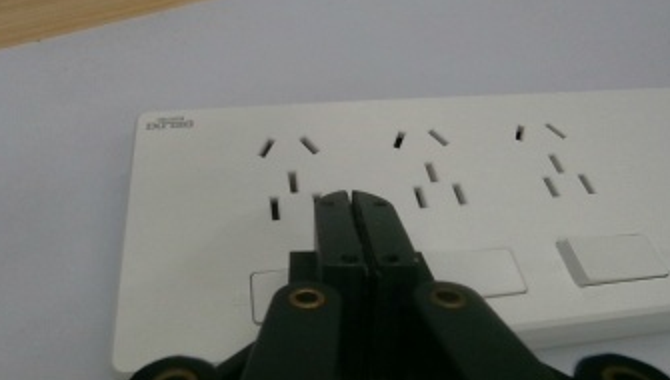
Work out how far the point at (381, 143) is from the camera's viewpoint. 0.145 metres
What's the distance from my viewpoint to the point at (97, 167)? 0.156 metres
The point at (295, 53) is how far from the camera? 0.207 metres
